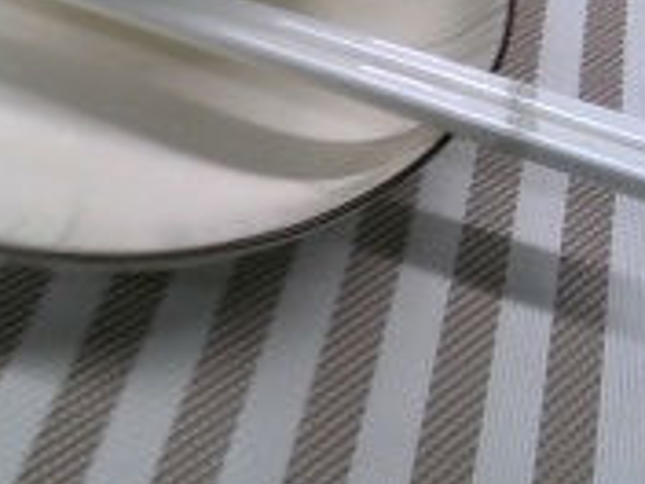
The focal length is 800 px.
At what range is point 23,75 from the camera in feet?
0.57

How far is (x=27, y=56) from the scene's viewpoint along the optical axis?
0.18 metres

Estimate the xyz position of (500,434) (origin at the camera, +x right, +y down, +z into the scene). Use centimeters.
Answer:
(3.4, 3.7, 16.1)

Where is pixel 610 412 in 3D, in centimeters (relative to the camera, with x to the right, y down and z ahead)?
(5.6, 3.4, 16.8)

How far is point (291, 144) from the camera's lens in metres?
0.18

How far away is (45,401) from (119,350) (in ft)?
0.06

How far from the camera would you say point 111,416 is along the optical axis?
148mm

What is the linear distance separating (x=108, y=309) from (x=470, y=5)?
10.8 cm

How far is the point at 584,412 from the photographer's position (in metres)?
0.17

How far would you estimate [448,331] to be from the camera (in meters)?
0.17

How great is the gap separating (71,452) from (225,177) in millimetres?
63

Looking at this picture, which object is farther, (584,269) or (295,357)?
(584,269)

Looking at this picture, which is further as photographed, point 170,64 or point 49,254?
point 170,64

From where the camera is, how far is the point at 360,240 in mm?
178

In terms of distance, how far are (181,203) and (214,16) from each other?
0.127 ft

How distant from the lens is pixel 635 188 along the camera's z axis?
0.15 metres

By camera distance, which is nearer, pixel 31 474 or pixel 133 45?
pixel 31 474

